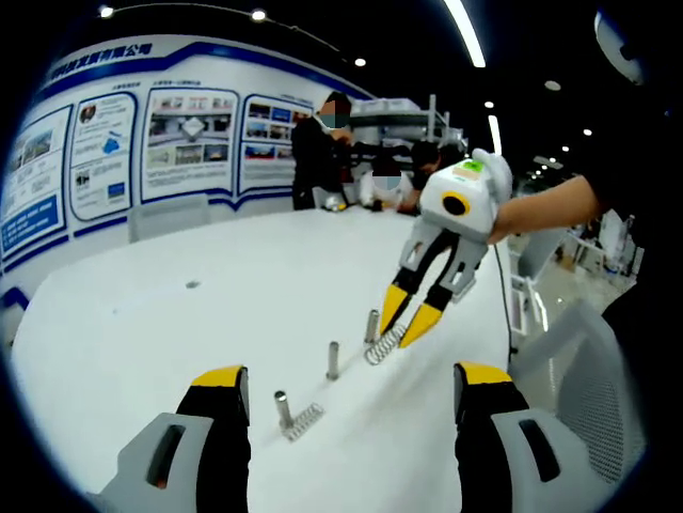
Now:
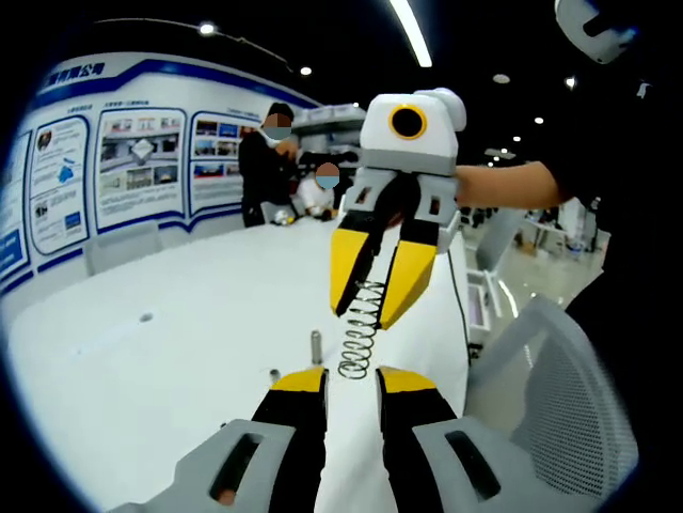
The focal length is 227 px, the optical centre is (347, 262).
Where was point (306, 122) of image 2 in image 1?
[360, 113]
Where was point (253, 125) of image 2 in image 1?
[306, 112]
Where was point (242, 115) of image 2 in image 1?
[296, 101]
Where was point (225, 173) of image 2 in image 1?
[276, 156]
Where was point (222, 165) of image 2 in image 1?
[273, 148]
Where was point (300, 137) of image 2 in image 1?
[352, 127]
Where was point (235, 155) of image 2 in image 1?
[287, 139]
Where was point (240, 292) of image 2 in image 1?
[293, 268]
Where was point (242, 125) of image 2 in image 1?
[295, 111]
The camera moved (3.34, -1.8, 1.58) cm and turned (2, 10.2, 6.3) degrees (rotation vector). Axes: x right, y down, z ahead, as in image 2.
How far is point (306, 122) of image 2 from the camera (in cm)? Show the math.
Match in image 1: (360, 113)
Lens distortion: too large to triangulate
Depth ≈ 234.8 cm
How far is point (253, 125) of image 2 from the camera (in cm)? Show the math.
Match in image 1: (306, 112)
Lens distortion: too large to triangulate
Depth ≈ 219.3 cm
